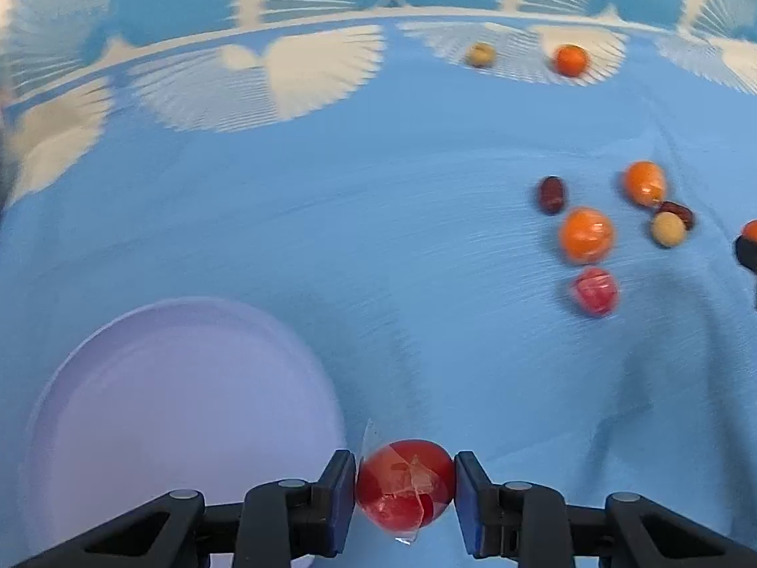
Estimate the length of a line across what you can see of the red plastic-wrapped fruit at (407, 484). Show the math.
True size: about 2.7 cm
Endpoints: (375, 450), (437, 517)
Size in pixels = sqrt((437 - 375)^2 + (517 - 450)^2) = 91 px
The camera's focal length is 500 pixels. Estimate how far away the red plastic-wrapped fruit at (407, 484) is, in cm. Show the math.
Distance = focal length * true size / size in pixels = 500 * 2.7 / 91 = 14.8 cm
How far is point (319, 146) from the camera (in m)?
0.390
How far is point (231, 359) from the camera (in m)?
0.283
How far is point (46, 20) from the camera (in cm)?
32.4
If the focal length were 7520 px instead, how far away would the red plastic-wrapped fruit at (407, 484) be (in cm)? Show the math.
Distance = focal length * true size / size in pixels = 7520 * 2.7 / 91 = 223.1 cm
